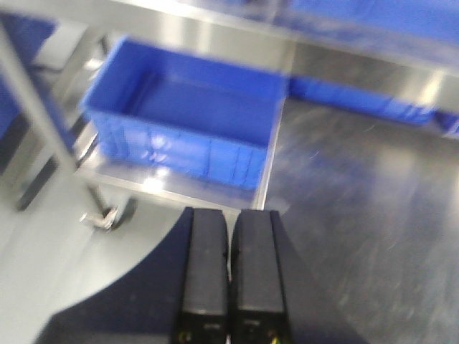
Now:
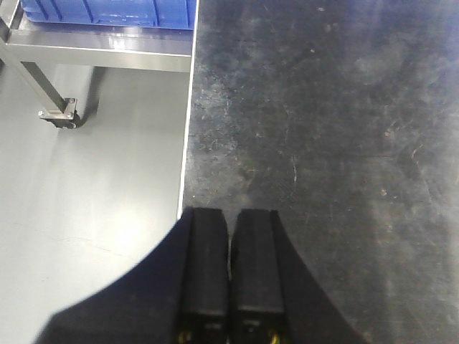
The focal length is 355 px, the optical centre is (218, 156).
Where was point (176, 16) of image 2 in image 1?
[223, 170]
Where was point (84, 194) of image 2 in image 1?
hidden
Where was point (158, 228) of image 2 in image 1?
out of view
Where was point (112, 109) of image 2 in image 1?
[146, 217]
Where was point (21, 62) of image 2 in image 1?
[83, 183]
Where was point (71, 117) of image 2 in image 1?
[109, 224]
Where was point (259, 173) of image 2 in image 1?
out of view
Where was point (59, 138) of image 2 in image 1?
[92, 239]
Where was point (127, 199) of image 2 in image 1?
hidden
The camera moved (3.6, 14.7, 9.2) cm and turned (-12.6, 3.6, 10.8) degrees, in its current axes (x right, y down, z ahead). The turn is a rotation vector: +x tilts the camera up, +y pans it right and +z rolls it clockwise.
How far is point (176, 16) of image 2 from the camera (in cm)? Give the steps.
In image 1: (223, 170)
Lens distortion: small
Without the rotation = (223, 170) rotated by (12.6, -3.6, -10.8) degrees = (196, 93)
Parallax in y = 93 - 16 = 77 px
Pixels from centre = 93 - 156 = -63 px
Depth = (focal length * move down - pixels from centre * move ahead) / parallax = (355 * 14.7 - (-63) * 9.2) / 77 = (5218.5 - (-579.6)) / 77 = 5798.1 / 77 = 75.3 cm
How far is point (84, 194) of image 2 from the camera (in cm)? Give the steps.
In image 1: hidden, so can't triangulate
Depth ~ 105.7 cm
